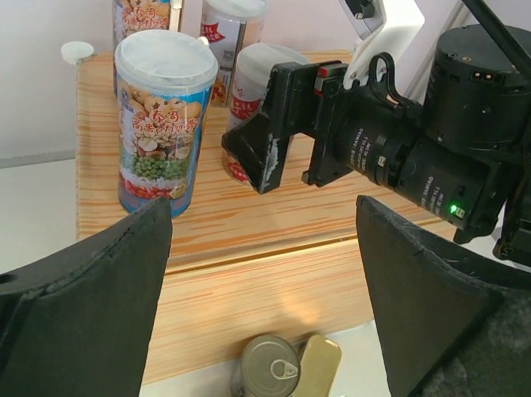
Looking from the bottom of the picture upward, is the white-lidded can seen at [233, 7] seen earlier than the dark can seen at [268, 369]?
no
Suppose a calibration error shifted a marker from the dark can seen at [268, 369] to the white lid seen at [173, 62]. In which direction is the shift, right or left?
left
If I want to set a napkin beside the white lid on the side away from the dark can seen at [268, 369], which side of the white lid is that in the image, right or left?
left
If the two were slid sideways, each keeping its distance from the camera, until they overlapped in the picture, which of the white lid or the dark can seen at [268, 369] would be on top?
the white lid
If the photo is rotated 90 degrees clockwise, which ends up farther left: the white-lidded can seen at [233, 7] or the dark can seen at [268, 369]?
the dark can
